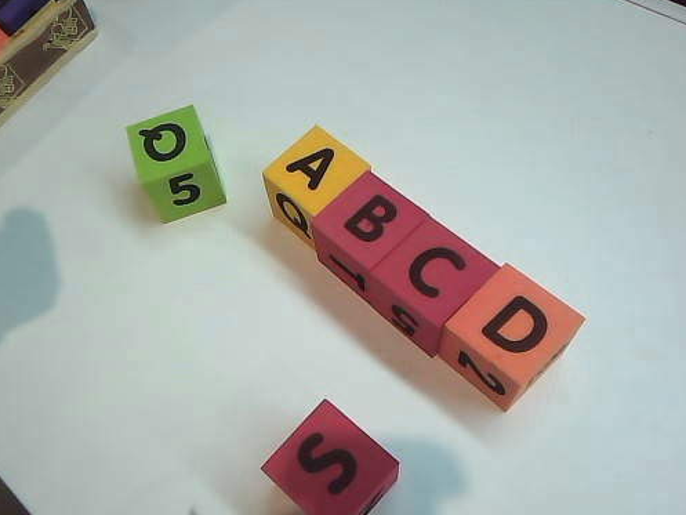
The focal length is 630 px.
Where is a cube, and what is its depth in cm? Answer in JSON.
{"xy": [178, 177], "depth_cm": 42.0}
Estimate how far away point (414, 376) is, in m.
0.38
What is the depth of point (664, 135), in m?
0.42
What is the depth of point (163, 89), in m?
0.51
